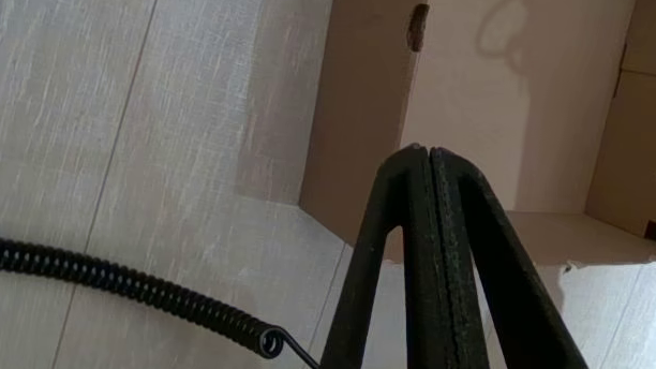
What's the camera's distance to point x=207, y=27 in cm? Answer in JSON.
Answer:
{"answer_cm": 48.8}
For this image, determine the depth of point x=38, y=161. Use cm. Answer in JSON.
Answer:
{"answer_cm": 46.3}
Work out how far point x=103, y=309 is from the camera's viewpoint. Use cm. Answer in JSON.
Answer:
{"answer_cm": 51.0}
camera to point x=162, y=99 distance pls
Use cm. Answer in JSON.
Answer:
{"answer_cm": 48.8}
Give me the depth of point x=391, y=70. Use cm. Answer in JSON.
Answer:
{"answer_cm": 44.7}
What distance is point x=451, y=102 from the camera at in cm? Answer in JSON.
Answer:
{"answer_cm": 59.4}
Measure the straight-line distance from point x=103, y=309 to point x=391, y=70. Use cm. Answer in JSON.
Answer:
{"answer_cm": 26.8}
Point x=23, y=163: more than 30 cm from the lens or not? Answer in JSON.
Answer:
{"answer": true}
